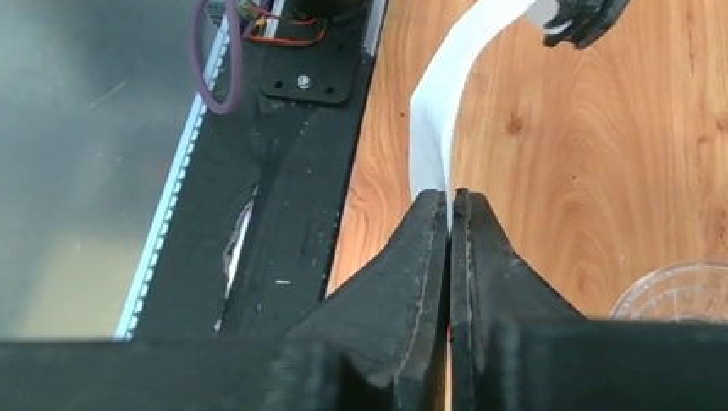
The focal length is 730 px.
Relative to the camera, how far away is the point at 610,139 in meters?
0.53

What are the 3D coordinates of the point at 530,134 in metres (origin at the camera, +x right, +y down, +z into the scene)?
(0.126, -0.054, 0.536)

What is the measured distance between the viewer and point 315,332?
83 millimetres

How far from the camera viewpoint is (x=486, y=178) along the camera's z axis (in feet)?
1.73

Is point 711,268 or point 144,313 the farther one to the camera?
point 144,313

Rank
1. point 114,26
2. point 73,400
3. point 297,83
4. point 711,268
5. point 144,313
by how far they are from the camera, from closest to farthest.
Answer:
point 73,400 < point 711,268 < point 144,313 < point 297,83 < point 114,26

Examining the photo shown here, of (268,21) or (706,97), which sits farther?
(268,21)

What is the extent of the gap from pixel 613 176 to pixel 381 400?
0.51 metres

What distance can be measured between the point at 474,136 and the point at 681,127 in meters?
0.16

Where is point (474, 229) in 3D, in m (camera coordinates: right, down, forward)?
(0.019, 0.004, 0.120)

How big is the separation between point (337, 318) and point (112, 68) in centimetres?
55.5

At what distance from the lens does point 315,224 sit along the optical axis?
525 mm

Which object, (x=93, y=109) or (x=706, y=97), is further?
(x=93, y=109)

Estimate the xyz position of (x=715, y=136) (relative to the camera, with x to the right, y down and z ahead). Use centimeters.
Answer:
(26.5, -5.1, 51.9)

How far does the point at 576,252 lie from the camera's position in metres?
0.50

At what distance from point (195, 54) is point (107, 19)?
0.09 metres

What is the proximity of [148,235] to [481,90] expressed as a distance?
0.27 metres

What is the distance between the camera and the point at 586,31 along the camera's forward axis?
127 mm

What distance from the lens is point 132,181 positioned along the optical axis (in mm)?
552

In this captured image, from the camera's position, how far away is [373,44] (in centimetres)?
57.8

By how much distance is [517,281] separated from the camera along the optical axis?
0.317ft

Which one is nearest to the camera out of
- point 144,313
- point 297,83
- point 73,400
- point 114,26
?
point 73,400

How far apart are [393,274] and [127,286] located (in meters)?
0.45
